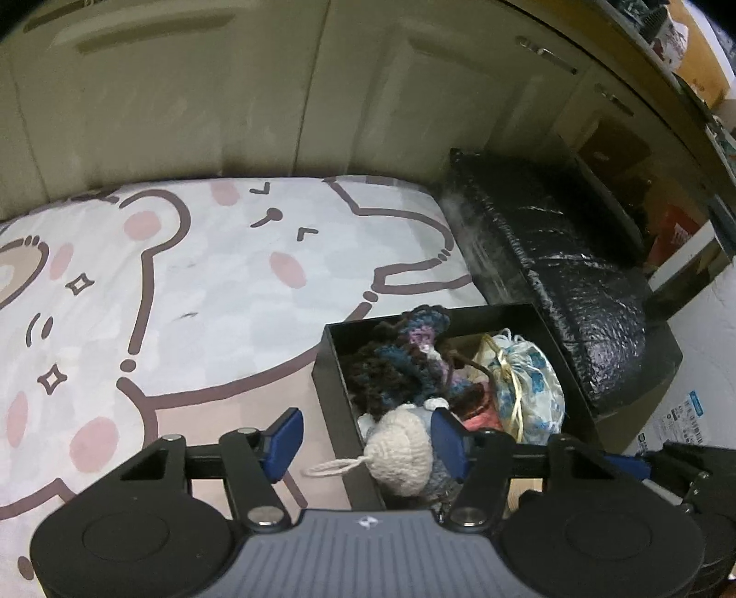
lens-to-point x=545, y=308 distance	11 in
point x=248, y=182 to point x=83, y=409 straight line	12 in
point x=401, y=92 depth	13 in
